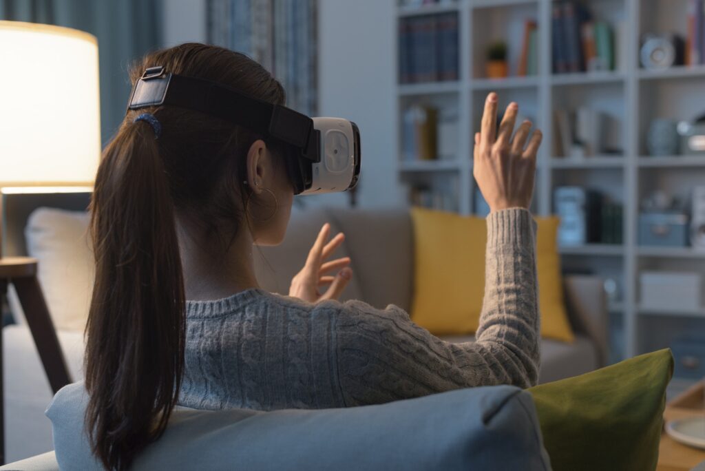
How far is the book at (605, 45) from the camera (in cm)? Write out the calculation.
Edge pixels: (603, 21), (606, 70)
True size ≈ 21.1 cm
Size in pixels = √((606 - 603)² + (70 - 21)²) = 49 px
Focal length ≈ 820 px
Depth = focal length × true size / size in pixels = 820 × 21.1 / 49 = 353.1 cm
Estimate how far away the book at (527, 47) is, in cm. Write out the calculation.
Edge pixels: (527, 19), (526, 75)
True size ≈ 25.4 cm
Size in pixels = √((527 - 526)² + (75 - 19)²) = 56 px
Depth = focal length × true size / size in pixels = 820 × 25.4 / 56 = 371.9 cm
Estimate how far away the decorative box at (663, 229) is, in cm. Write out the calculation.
Edge pixels: (638, 229), (687, 229)
True size ≈ 20.8 cm
Size in pixels = 687 - 638 = 49 px
Depth = focal length × true size / size in pixels = 820 × 20.8 / 49 = 348.1 cm
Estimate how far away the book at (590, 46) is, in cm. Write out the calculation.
Edge pixels: (587, 22), (592, 71)
True size ≈ 21.6 cm
Size in pixels = √((592 - 587)² + (71 - 22)²) = 49 px
Depth = focal length × true size / size in pixels = 820 × 21.6 / 49 = 361.5 cm
